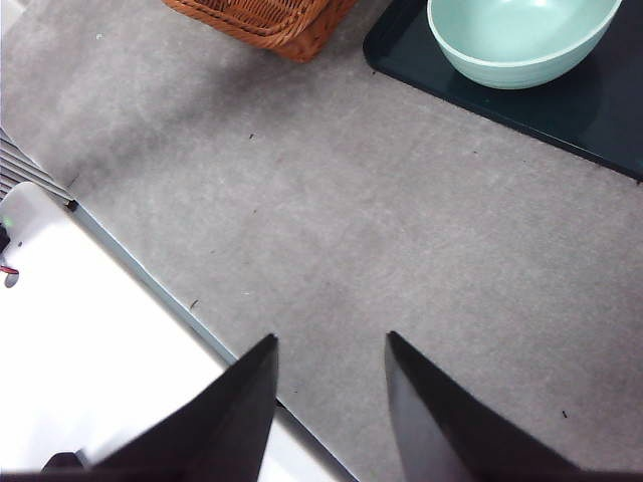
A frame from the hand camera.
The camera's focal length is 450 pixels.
shift to point the gripper at the basket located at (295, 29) (centimeters; count right and up as positive) = (-2.6, 9.7)
shift to point the gripper at the bowl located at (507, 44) (centimeters; count right and up as positive) = (13.5, 8.5)
forward reach from the fingertips to the basket (centimeters) = 28.4
jaw tips to the bowl forward along the tool axis (centimeters) = 27.1
